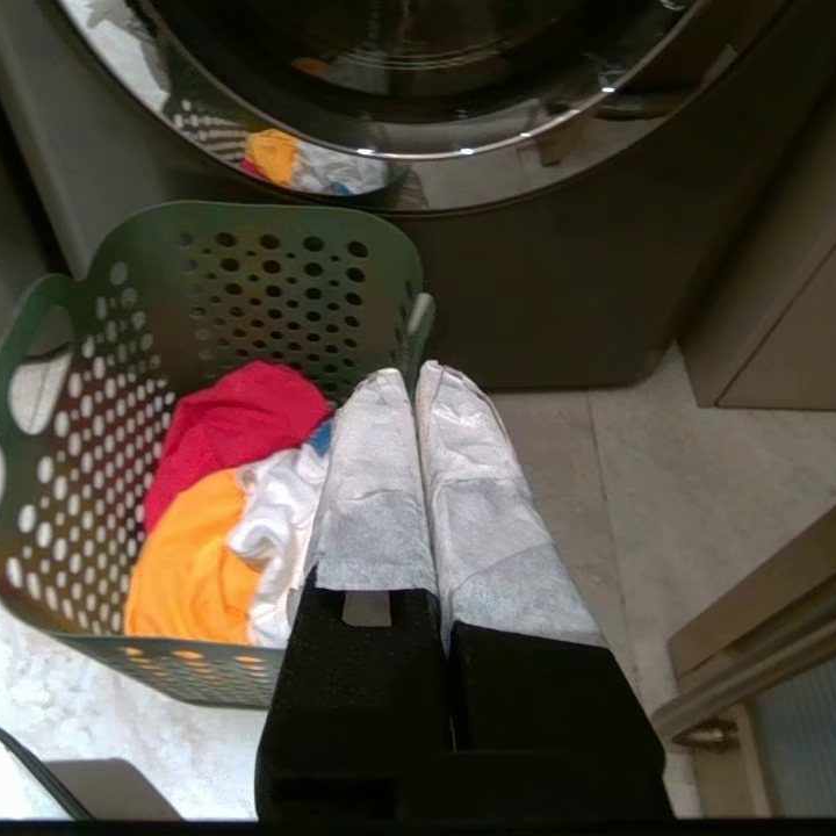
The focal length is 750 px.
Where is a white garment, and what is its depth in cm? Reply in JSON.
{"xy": [282, 480], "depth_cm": 68.9}
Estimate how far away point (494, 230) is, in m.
0.68
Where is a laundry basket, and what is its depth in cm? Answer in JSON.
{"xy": [225, 286], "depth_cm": 71.3}
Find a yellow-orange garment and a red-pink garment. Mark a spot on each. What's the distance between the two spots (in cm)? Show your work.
Yellow-orange garment: pixel (194, 582), depth ≈ 67.9 cm
Red-pink garment: pixel (251, 416), depth ≈ 76.7 cm
Difference across the image ≈ 15.5 cm
Depth difference = 76.7 − 67.9 = 8.8 cm
Straight-line distance = √(difference across the image² + depth difference²) = √(15.5² + 8.8²) = 17.8 cm
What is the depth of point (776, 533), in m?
0.82
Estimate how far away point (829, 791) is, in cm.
51.1
